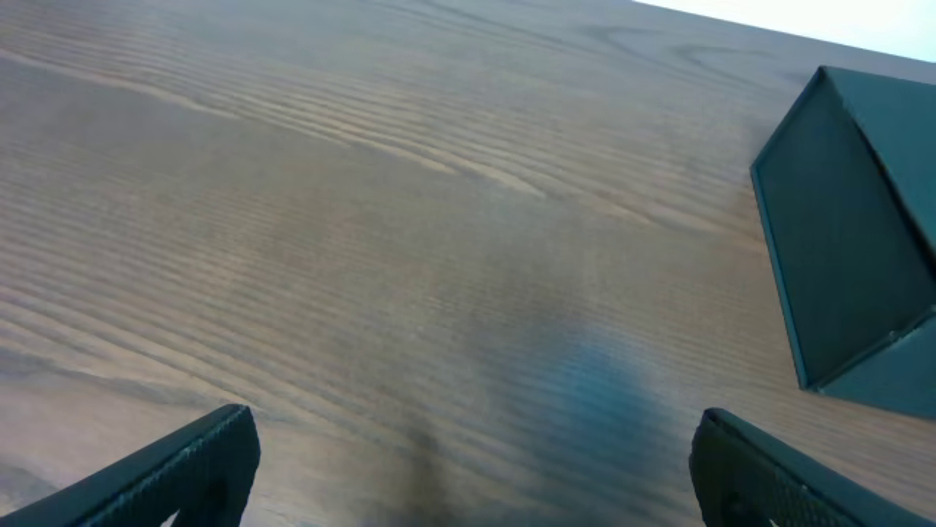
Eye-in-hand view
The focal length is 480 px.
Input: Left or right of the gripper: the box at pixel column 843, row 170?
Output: Right
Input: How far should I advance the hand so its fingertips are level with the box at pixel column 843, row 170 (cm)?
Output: 17.5cm
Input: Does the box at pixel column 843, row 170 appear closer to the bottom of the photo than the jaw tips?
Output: No
